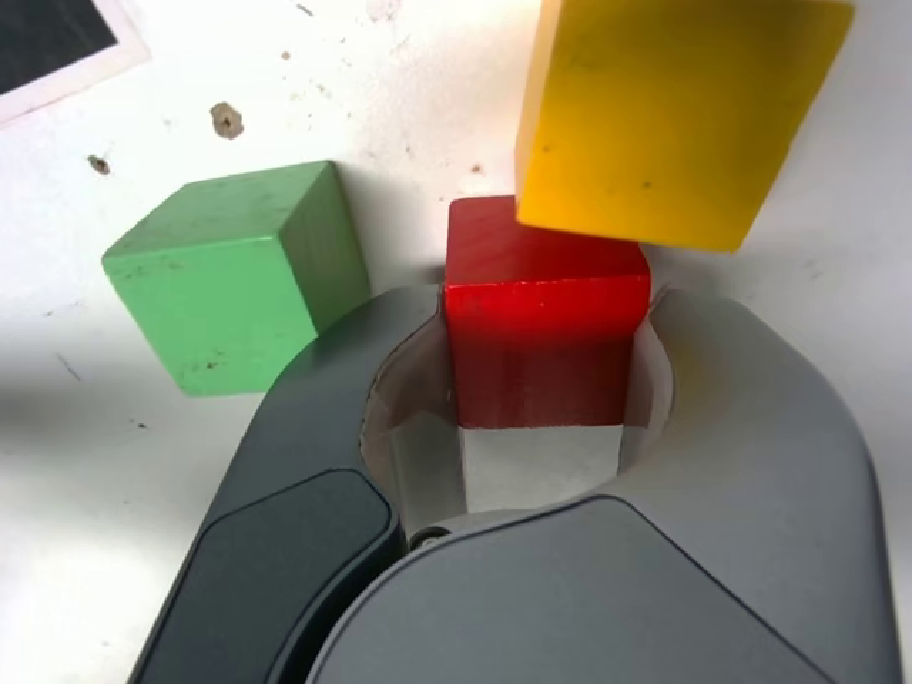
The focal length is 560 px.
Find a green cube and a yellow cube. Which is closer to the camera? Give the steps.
Green cube: at (235, 274), depth ≈ 11.0 cm
Yellow cube: at (681, 117), depth ≈ 8.5 cm
Compare the depths: 8.5 < 11.0
Closer: yellow cube
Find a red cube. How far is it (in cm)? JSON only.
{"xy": [546, 319], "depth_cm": 11.0}
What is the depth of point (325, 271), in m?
0.125
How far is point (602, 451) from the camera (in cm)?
19.2
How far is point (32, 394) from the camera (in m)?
0.198
